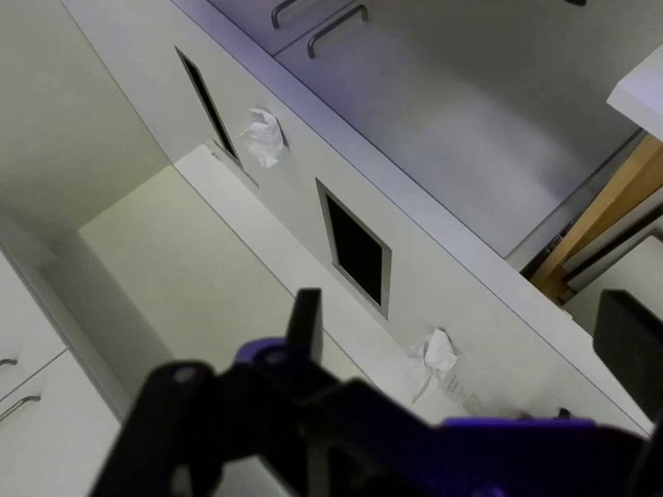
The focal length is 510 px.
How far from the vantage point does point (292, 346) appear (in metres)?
0.12

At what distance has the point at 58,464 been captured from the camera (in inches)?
31.73

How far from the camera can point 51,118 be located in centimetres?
112.9

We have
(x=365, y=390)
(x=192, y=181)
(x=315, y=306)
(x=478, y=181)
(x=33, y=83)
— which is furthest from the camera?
(x=192, y=181)

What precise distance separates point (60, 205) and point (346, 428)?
1382mm

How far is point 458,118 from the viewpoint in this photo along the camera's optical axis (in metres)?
0.68

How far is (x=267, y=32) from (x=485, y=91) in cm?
33.1

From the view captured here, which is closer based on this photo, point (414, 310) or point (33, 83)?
point (414, 310)

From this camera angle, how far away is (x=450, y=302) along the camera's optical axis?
65.9cm

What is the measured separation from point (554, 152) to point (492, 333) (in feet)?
0.82

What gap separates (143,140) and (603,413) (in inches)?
46.99

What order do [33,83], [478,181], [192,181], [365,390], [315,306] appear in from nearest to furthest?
[365,390]
[315,306]
[478,181]
[33,83]
[192,181]

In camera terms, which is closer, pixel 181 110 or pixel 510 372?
pixel 510 372

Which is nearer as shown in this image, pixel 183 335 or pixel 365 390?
pixel 365 390

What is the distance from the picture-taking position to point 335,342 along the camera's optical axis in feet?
3.69

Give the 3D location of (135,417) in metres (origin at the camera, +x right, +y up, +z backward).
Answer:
(-0.036, -0.032, -0.097)

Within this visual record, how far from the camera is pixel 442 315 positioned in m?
0.72

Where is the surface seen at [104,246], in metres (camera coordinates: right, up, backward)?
(-0.570, 0.006, -1.319)

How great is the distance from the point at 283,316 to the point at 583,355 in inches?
30.73

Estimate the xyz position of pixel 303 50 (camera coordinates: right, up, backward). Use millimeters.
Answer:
(-40, 288, -740)

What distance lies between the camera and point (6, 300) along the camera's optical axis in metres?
0.95

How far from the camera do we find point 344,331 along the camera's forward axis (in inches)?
44.44

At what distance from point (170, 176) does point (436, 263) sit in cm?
97.8
